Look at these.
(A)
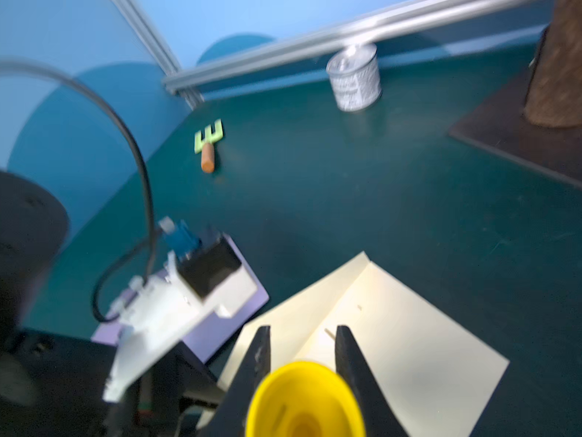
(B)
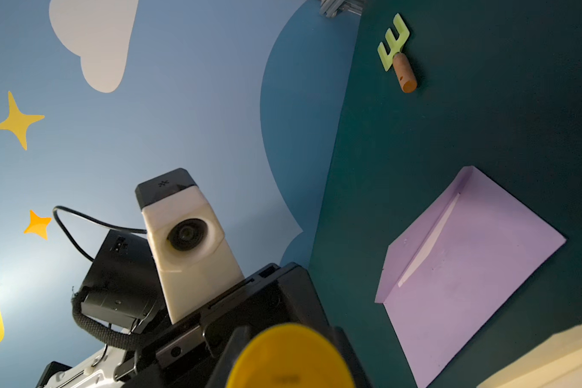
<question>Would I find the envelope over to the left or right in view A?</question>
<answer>right</answer>
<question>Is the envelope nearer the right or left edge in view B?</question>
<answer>right</answer>
